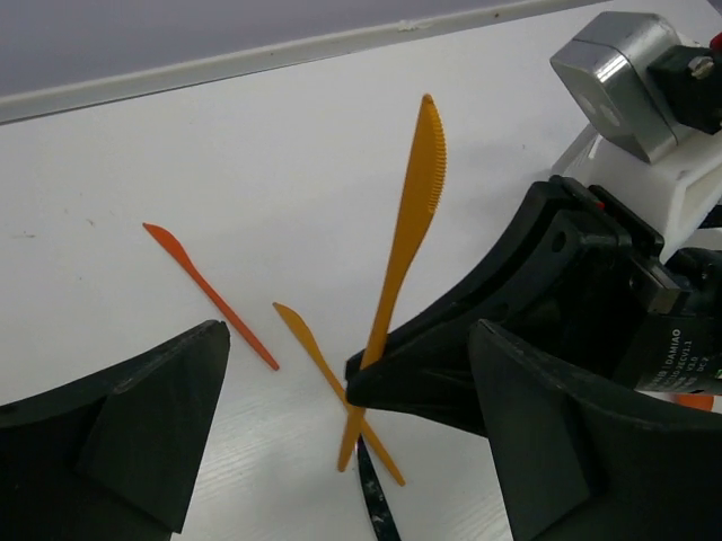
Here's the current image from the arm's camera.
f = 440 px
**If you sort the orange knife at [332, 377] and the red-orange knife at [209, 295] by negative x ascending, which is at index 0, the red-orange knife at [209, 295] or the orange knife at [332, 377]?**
the orange knife

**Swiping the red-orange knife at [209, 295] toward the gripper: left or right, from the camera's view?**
right

